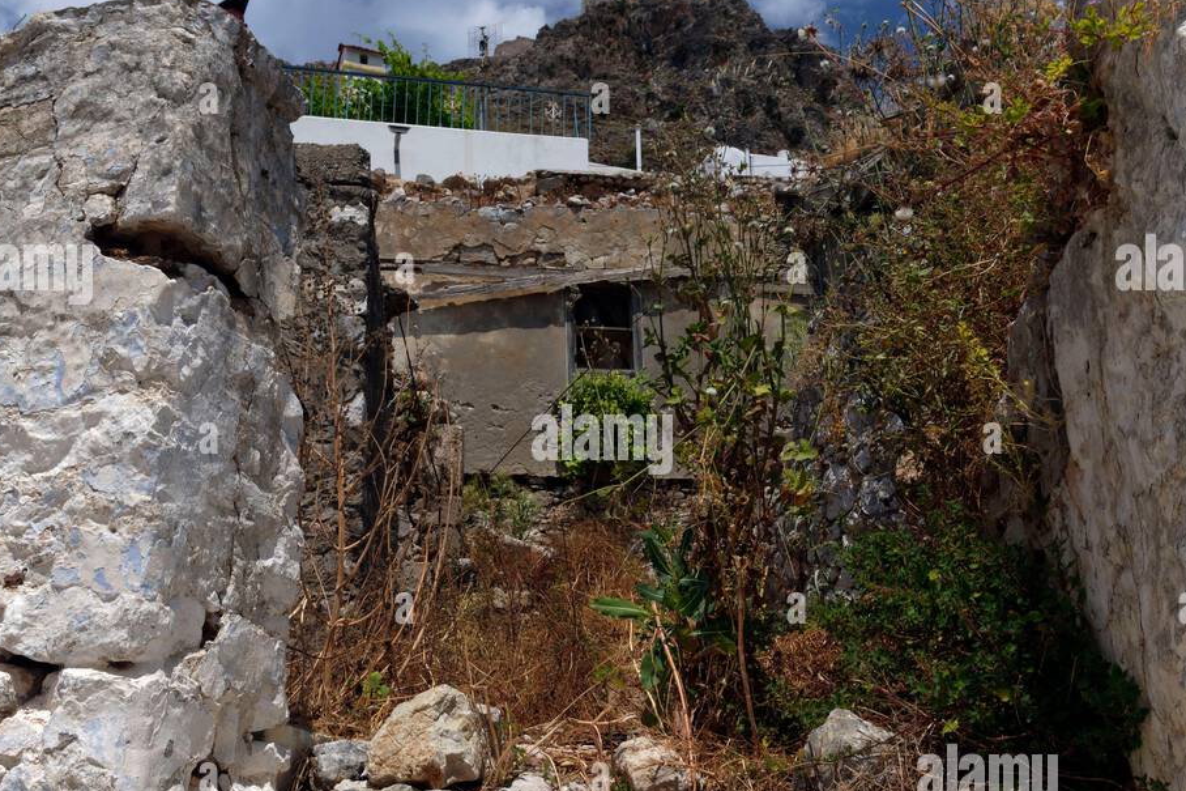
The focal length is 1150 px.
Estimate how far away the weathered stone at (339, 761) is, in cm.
360.5
